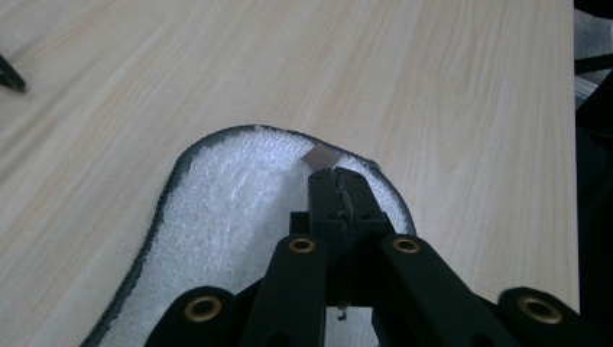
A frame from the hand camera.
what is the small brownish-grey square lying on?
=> it's lying on the fuzzy white pad, near its dark edge.
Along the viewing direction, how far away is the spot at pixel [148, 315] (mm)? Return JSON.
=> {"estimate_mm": 104}
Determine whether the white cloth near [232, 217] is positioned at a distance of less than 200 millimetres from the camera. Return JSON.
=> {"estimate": true}
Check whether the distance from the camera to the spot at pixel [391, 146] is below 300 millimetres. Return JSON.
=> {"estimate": true}
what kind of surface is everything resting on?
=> it's a light wood-grain tabletop.
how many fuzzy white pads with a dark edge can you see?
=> just one
